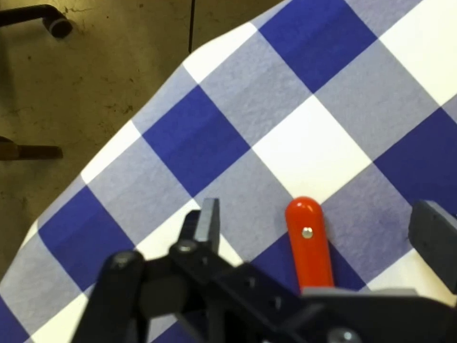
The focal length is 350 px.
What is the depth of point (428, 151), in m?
0.163
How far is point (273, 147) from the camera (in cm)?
17.3
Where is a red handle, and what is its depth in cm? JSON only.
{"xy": [303, 211], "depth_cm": 16.0}
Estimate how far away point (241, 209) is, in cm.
17.6
